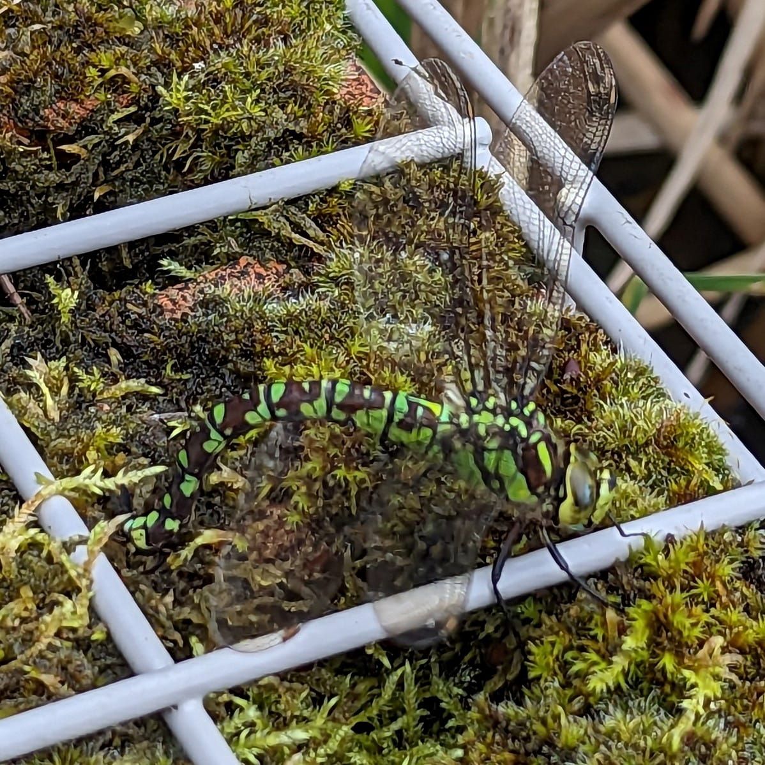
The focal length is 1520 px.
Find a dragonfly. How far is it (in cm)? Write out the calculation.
Pixel: (463, 373)
Edges: (289, 625), (583, 42)
Apparent size = √((583 − 289)² + (625 − 42)²) = 653 px
Actual size ≈ 8.0 cm
Distance = focal length × actual size / apparent size = 1520 × 8.0 / 653 = 18.6 cm
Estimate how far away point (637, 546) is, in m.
0.170
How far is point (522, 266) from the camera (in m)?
0.196
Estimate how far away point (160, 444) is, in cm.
18.2
